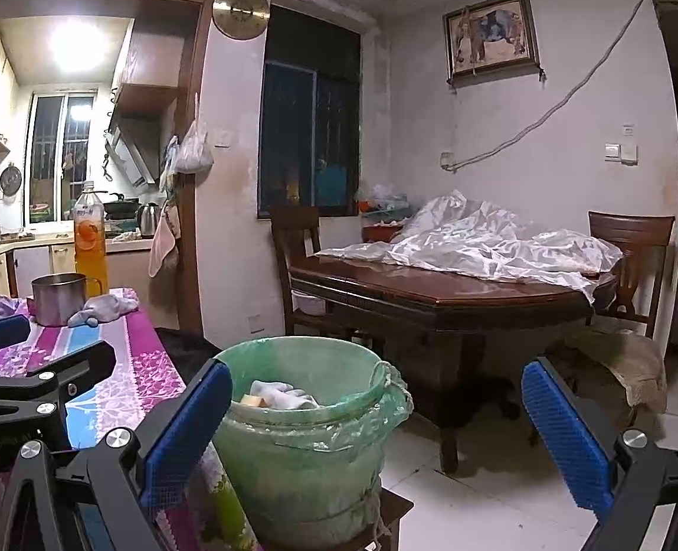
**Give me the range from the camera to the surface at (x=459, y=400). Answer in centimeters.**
129.0 cm

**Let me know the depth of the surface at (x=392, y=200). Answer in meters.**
2.175 m

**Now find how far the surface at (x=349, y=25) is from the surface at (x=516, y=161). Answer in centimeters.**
157.4 cm

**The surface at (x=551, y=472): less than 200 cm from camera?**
Yes

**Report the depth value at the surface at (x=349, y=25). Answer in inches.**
85.4 in

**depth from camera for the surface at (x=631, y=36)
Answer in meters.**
1.029 m

